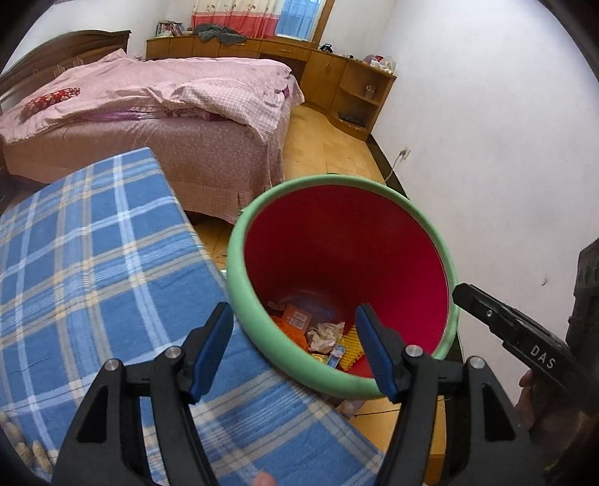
1. Is it more than 92 centimeters from the camera to pixel <129, 129>?
no
2. Is pixel <218, 196> in front of pixel <267, 144>, as seen from the camera?
no
3. Pixel <254, 210> and pixel <210, 400>: which is further from the camera?
pixel <254, 210>
4. Find the distance between pixel <281, 373> and the camera.
approximately 13.8 centimeters
5. What's the camera depth reading for pixel <255, 241>?
approximately 22.1 centimeters
6. If you measured straight from pixel <129, 129> to pixel <254, 210> with a ruler, what would you get?
approximately 71.9 centimeters
7. What is the distance between pixel <267, 144> and pixel <218, 196>, measured point to point?
approximately 24.1 centimeters
